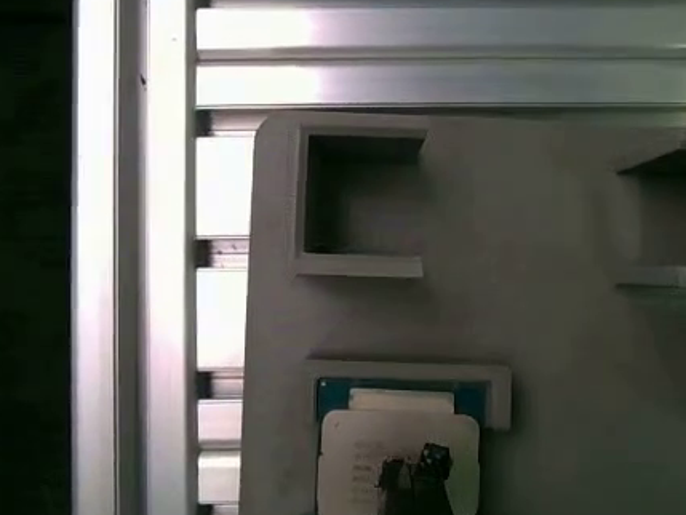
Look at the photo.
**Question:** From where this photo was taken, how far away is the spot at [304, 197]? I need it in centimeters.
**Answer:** 14.9cm

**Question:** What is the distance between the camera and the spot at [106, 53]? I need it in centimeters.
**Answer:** 19.4cm

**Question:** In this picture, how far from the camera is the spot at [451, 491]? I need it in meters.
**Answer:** 0.171m

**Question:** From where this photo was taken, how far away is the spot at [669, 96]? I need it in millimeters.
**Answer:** 191mm

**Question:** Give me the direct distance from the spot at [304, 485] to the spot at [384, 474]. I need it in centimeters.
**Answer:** 2.9cm

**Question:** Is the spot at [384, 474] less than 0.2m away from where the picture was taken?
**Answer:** yes

